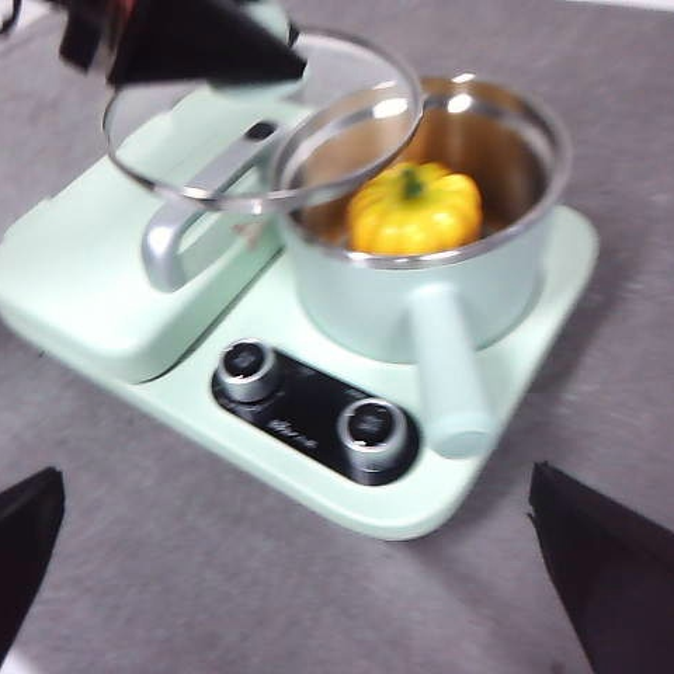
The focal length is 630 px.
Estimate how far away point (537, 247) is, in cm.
32.8
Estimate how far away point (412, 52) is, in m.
0.671
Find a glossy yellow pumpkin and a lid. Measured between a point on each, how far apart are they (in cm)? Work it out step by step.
Glossy yellow pumpkin: pixel (417, 209), depth ≈ 36.7 cm
Lid: pixel (292, 157), depth ≈ 36.8 cm
Difference across the image ≈ 7.8 cm
Depth difference = 36.8 - 36.7 = 0.1 cm
Distance = √(difference across the image² + depth difference²) = √(7.8² + 0.1²) = 7.8 cm
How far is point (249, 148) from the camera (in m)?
0.400
